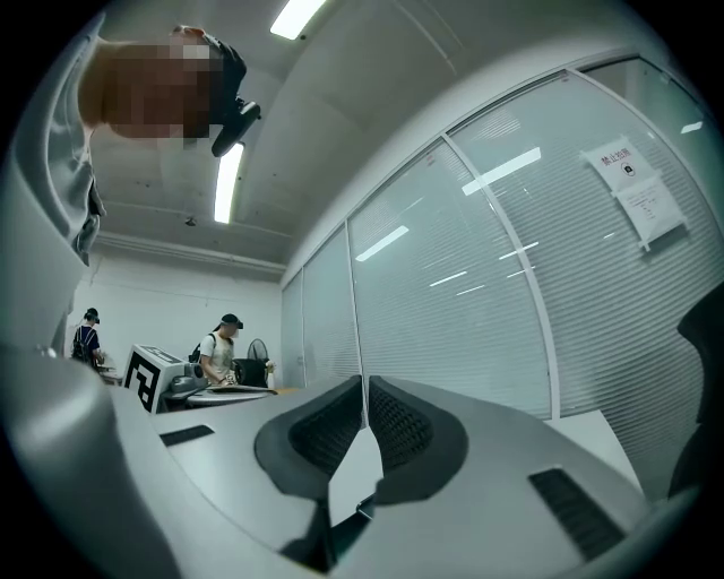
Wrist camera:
From the look of it, point column 307, row 163 is 2.2 metres from the camera.
The range from the camera to point column 362, row 241 is 1.5 metres.
The camera is separated from point column 267, row 348 by 2.9 metres.
Comparing point column 300, row 292 with point column 279, row 239, the object at greater depth is point column 279, row 239.
Point column 309, row 295 lies at roughly 2.2 metres from the camera.
Along the camera's viewing axis, point column 258, row 303 is 3.1 metres out.
